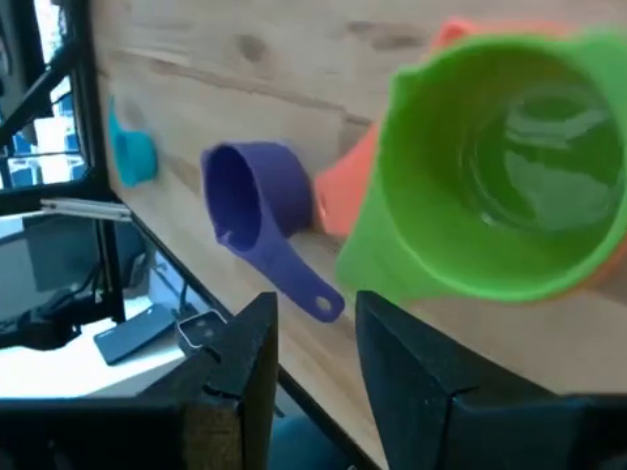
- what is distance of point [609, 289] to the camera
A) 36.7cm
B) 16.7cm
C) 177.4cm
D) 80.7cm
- B
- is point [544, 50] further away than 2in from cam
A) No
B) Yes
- B
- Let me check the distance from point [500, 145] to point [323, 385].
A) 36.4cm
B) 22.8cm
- B
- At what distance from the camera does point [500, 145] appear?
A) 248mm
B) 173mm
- B
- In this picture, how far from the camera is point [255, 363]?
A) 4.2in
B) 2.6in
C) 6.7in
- B
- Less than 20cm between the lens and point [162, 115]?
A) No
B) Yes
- A
